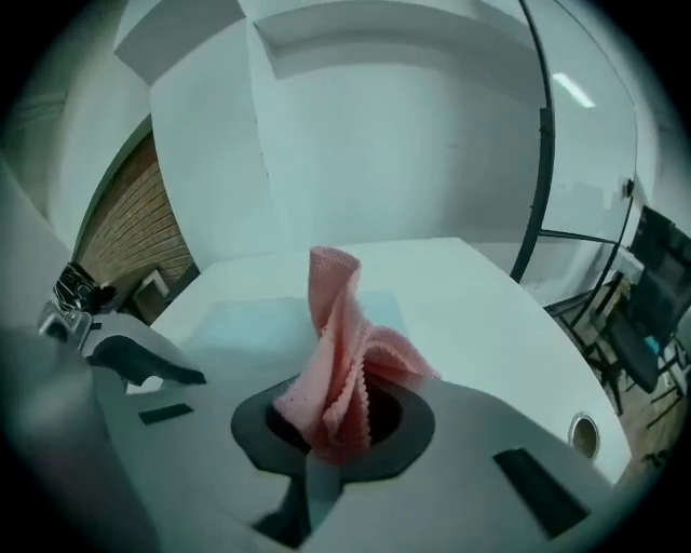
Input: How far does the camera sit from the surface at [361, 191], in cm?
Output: 51.6 centimetres
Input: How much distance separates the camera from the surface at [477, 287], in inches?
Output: 9.6 inches
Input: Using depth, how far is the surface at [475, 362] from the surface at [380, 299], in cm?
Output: 13.6 centimetres
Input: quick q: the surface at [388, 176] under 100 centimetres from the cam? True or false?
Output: true
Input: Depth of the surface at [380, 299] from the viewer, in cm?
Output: 18.2 centimetres
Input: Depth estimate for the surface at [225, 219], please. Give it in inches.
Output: 15.7 inches
